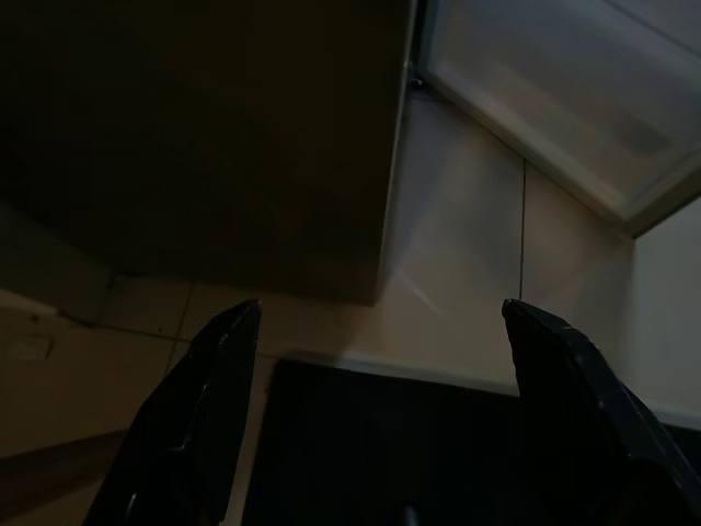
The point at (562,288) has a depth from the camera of 82 cm.
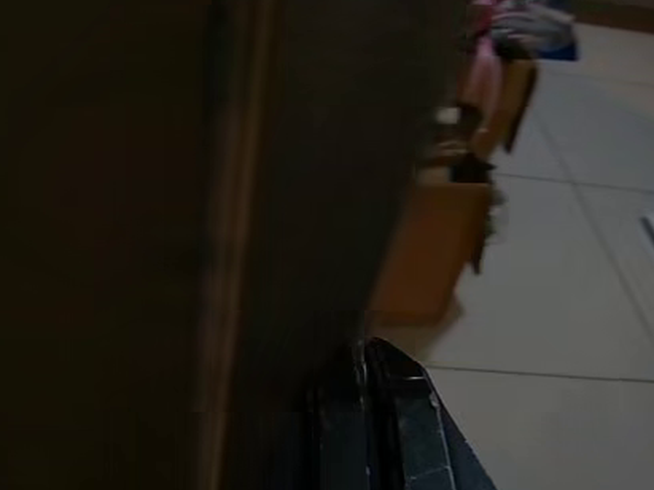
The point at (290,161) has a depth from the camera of 10 cm.
